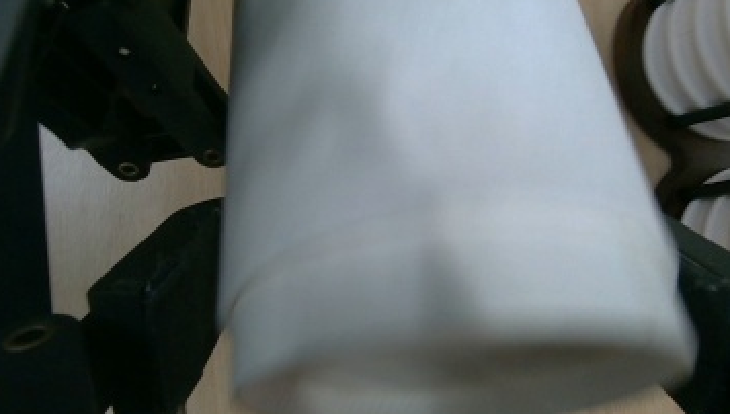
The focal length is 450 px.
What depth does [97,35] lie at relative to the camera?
8.6 centimetres

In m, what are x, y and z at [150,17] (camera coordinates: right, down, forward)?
(-0.043, -0.038, 0.089)

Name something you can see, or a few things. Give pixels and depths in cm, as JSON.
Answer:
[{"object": "stacks", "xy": [728, 72], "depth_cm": 18.8}, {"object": "cup", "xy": [431, 173], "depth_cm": 5.7}]

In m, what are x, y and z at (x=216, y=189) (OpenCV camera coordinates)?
(-0.067, -0.008, 0.201)

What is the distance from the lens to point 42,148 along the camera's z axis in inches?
7.47

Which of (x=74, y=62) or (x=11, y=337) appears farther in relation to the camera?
(x=74, y=62)

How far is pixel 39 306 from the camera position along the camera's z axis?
0.187 metres

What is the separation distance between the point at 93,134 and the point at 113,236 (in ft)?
0.343

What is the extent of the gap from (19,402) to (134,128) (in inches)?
2.95

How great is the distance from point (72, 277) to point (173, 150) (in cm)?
11.0

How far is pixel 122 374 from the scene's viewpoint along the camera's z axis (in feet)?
0.224

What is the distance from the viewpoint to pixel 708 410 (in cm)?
7.0

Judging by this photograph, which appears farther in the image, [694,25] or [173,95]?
[694,25]

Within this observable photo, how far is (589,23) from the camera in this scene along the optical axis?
236mm

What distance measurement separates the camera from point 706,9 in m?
0.192

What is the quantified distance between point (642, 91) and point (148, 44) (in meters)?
0.234

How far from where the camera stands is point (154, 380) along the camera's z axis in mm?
69

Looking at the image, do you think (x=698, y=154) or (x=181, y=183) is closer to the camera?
(x=181, y=183)
